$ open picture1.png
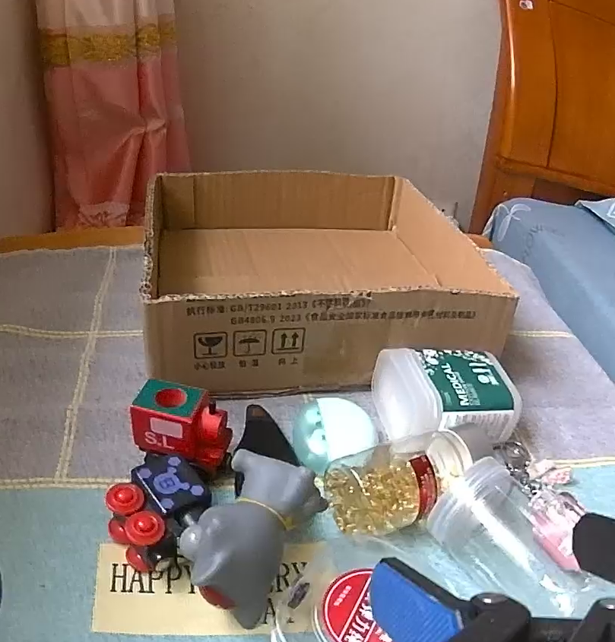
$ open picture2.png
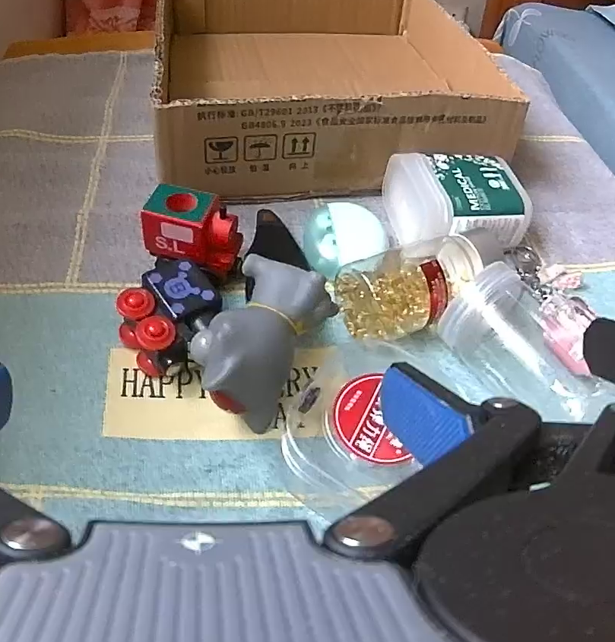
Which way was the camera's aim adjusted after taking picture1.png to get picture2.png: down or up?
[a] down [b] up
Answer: [a]
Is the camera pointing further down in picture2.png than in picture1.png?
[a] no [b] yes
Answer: [b]
